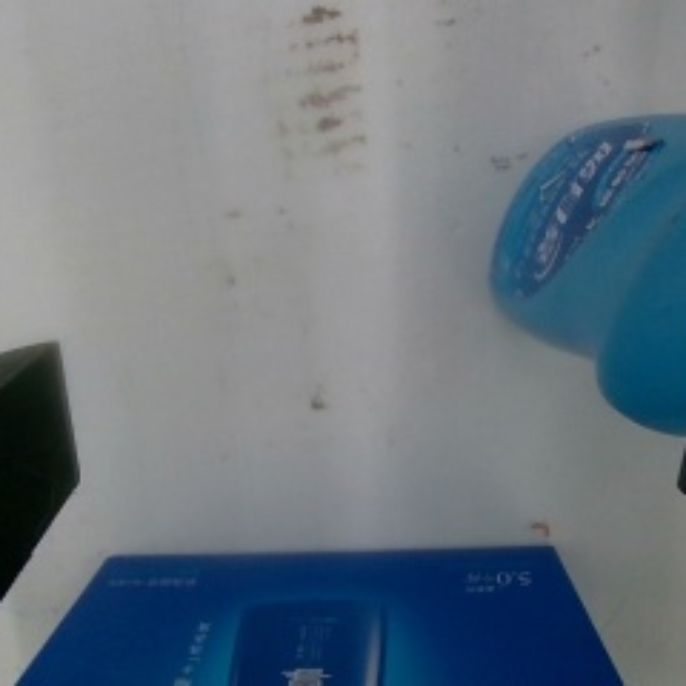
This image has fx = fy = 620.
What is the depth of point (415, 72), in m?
0.274
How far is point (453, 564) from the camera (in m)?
0.318
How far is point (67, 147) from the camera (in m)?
0.293
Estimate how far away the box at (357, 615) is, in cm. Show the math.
True span ~ 24.4 cm
Opposite edges: (67, 615), (587, 615)
Span in the image = 587 - 67 = 520 px
Depth = focal length * true span / span in the image = 620 * 24.4 / 520 = 29.1 cm
